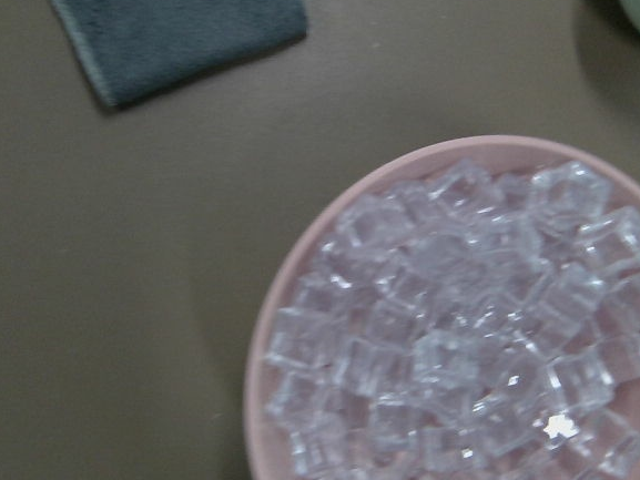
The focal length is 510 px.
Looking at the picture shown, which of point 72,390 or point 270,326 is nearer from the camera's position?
point 270,326

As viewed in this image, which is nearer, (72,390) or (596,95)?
(72,390)

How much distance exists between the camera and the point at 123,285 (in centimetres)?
27.8

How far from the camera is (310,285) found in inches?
8.99

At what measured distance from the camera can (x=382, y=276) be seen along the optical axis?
0.242 m

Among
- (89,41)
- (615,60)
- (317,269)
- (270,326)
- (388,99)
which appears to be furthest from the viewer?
(615,60)

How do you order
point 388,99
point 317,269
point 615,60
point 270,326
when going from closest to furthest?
1. point 270,326
2. point 317,269
3. point 388,99
4. point 615,60

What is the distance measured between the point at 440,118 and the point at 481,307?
0.122 metres

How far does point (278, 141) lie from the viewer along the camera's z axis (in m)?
0.295

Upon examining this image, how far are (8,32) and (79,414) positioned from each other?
0.689 feet

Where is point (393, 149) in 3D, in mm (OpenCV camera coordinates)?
(43, -54, 304)

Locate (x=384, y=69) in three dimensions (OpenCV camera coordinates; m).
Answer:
(0.038, -0.101, 0.306)

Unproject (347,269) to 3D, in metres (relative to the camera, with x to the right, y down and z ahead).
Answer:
(0.012, 0.013, 0.222)

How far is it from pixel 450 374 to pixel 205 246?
0.146m

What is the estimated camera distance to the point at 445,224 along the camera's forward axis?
232 mm

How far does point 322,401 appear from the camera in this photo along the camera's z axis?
0.756ft

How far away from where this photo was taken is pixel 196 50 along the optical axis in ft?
0.917

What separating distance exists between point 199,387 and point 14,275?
11.5 centimetres

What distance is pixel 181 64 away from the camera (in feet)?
0.911

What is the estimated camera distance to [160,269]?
0.924 feet

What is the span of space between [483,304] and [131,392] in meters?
0.190

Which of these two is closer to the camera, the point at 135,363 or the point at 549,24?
the point at 135,363

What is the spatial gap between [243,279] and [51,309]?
10.3cm
